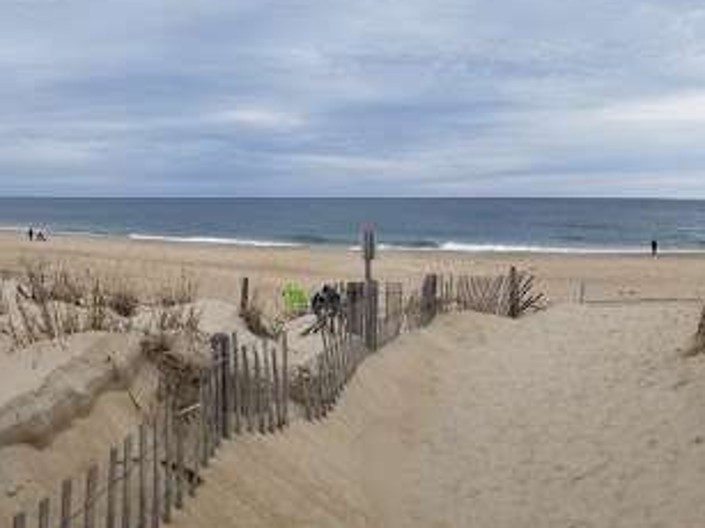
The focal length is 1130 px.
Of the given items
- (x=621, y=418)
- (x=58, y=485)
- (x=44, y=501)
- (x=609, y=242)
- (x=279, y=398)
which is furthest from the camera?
(x=609, y=242)

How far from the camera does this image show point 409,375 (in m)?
12.3

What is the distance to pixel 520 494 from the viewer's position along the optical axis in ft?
26.9

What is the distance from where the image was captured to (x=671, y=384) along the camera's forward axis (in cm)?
1136

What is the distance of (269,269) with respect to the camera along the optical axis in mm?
32799

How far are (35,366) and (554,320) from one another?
1087cm

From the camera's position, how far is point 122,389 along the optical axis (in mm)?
6963

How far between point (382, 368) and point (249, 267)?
21845 mm

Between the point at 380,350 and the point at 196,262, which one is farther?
the point at 196,262

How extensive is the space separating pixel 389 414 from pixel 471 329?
5.35m

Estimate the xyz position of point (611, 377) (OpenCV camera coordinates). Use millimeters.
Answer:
(2872, 1270, 12268)

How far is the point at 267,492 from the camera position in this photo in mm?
7131

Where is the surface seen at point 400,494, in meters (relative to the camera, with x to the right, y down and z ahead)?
(0.38, 1.68, 8.34)

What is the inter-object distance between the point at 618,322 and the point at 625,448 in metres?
7.77

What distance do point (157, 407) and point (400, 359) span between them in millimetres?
6852

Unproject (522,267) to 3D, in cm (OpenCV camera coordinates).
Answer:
(520, 11, 3417)

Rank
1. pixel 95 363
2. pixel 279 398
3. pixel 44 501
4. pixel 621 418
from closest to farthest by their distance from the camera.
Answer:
pixel 44 501 < pixel 95 363 < pixel 279 398 < pixel 621 418

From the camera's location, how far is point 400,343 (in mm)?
13435

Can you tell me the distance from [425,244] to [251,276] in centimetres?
2786

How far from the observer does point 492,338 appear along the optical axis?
50.6 ft

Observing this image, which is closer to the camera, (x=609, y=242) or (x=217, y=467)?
(x=217, y=467)

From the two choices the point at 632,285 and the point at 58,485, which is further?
the point at 632,285

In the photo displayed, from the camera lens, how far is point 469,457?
30.4 feet
